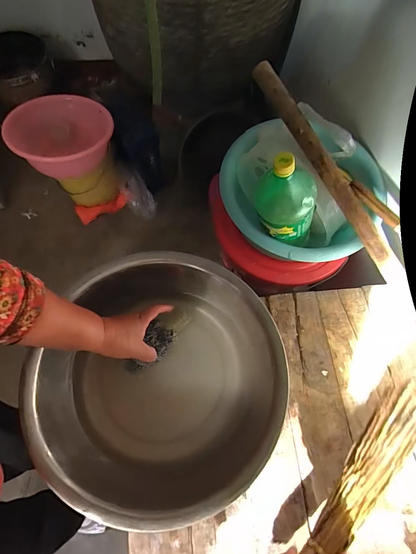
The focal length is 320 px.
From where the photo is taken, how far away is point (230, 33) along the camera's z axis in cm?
86.3

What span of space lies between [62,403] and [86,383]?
51 millimetres

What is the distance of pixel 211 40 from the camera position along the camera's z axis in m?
0.86

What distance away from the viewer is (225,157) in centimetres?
69.6

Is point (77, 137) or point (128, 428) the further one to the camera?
point (77, 137)

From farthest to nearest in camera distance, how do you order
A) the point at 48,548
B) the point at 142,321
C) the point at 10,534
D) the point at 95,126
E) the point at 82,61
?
the point at 82,61, the point at 95,126, the point at 48,548, the point at 10,534, the point at 142,321

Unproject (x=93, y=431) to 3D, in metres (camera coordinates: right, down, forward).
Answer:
(-0.187, 0.253, 0.516)

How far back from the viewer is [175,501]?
421mm

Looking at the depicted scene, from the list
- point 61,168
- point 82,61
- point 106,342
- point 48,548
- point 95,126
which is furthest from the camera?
point 82,61

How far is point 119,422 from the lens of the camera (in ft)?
1.77

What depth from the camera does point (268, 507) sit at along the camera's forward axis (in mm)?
497

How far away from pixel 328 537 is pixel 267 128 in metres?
0.72

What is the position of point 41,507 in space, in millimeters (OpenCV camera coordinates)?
(-441, 611, 835)

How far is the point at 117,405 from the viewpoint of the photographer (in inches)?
21.83

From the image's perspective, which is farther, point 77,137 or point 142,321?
point 77,137

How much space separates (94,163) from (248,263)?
738mm

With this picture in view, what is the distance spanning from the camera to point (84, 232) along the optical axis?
4.959 ft

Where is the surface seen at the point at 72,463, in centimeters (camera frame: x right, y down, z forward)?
(-20.0, 27.6, 46.6)

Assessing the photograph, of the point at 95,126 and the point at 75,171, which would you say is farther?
the point at 95,126

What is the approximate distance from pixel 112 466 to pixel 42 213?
1314mm

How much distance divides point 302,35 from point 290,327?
0.98m

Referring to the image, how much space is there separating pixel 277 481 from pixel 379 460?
0.16 m

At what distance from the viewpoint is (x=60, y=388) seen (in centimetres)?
52.7
